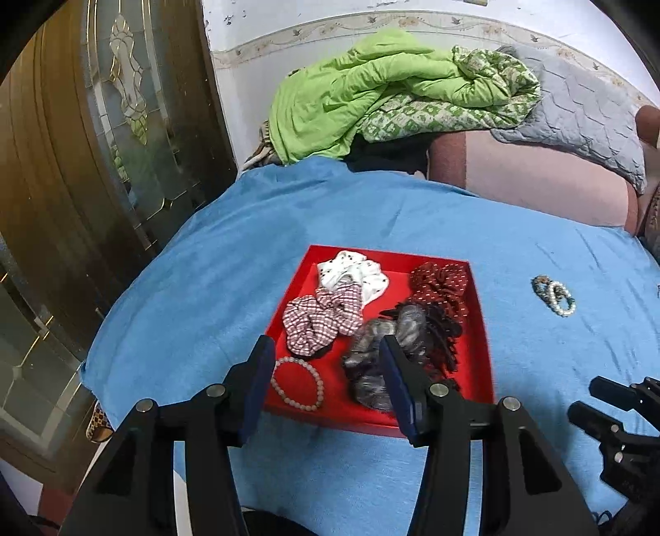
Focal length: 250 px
Input: what is distance of point (235, 105) to the camera
Output: 36.6 inches.
Input: Where in the image can you see a blue cloth?
Output: (198, 288)
Input: Locate a red tray and estimate the distance from the camera (inches).
Output: (338, 420), 7.5 inches
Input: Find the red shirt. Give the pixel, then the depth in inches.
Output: Not in frame.
Input: Give the pixel coordinates of the white dotted scrunchie.
Output: (354, 273)
